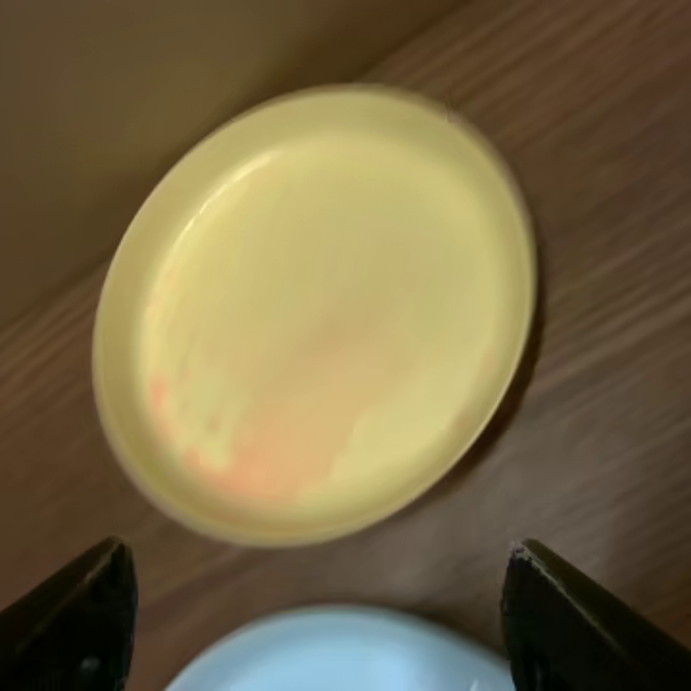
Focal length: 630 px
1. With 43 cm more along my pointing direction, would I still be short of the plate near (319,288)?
no
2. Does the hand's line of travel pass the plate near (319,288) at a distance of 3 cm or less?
yes
